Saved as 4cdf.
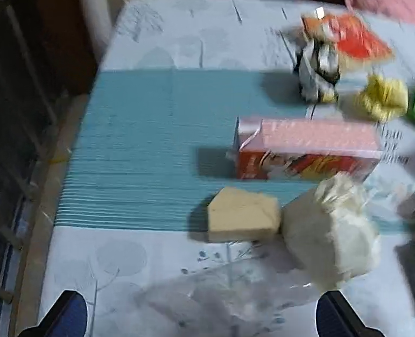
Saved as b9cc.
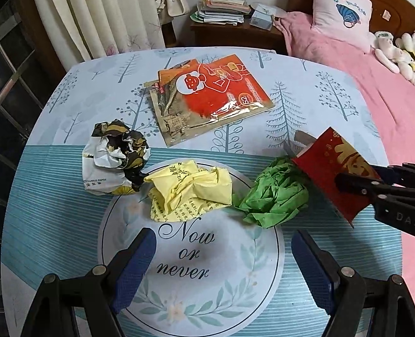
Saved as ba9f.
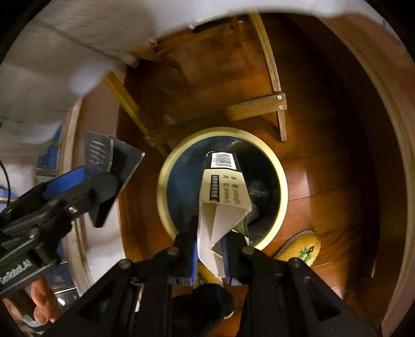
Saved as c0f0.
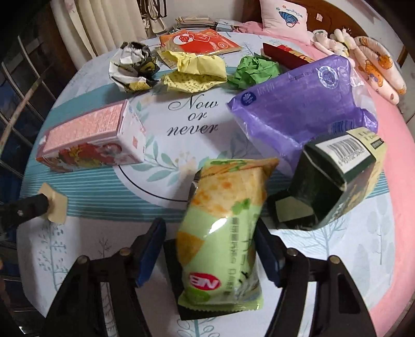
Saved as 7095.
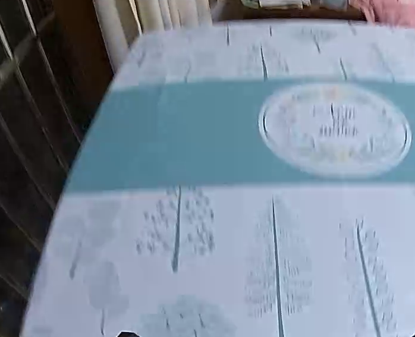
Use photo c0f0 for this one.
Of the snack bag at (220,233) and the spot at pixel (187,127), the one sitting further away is the spot at pixel (187,127).
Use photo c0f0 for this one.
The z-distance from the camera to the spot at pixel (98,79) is 220 mm.
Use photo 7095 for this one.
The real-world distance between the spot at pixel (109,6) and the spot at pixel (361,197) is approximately 722 mm.
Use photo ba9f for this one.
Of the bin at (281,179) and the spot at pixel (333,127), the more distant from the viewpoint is the spot at pixel (333,127).
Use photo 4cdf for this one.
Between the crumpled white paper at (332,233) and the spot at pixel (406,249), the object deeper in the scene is the spot at pixel (406,249).
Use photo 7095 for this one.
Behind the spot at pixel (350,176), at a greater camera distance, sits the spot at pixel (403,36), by 252 mm.
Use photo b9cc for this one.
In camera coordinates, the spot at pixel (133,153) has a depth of 184 mm.
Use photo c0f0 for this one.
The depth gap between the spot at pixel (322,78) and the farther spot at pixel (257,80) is 67 mm.
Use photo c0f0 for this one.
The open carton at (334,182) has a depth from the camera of 50 mm.
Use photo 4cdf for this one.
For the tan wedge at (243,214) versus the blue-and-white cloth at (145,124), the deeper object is the blue-and-white cloth.
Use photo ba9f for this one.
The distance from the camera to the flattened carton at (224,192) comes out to 98 mm.
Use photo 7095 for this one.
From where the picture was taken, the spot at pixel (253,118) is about 491 mm away.
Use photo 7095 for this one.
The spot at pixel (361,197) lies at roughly 371 mm from the camera.
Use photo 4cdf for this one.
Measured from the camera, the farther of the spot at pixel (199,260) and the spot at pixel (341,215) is the spot at pixel (199,260).
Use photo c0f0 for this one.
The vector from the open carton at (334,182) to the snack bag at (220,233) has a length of 58 mm.
